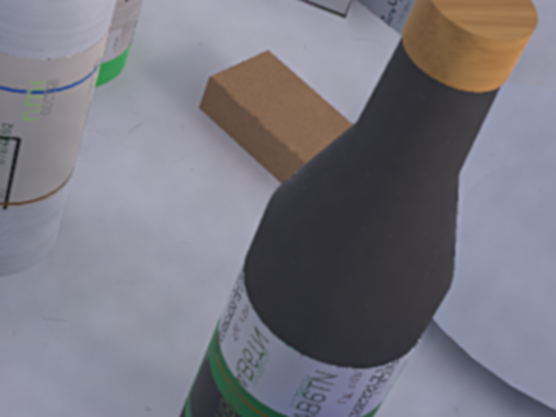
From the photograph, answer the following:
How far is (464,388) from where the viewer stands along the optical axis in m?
0.55

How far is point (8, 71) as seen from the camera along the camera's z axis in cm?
44.3

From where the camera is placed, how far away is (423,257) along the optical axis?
0.37m

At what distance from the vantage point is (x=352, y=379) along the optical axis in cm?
39.4

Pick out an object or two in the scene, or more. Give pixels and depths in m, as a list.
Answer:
- box (272, 113): 0.601 m
- bottle (343, 274): 0.367 m

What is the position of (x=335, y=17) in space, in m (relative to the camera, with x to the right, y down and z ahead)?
(0.031, -0.100, 0.699)

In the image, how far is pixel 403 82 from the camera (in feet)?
1.11

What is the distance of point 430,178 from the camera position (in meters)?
0.35

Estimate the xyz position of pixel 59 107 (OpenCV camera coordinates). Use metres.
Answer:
(-0.076, -0.035, 0.463)

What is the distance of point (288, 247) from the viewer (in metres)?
0.38

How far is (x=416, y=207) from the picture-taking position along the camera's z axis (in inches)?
14.10
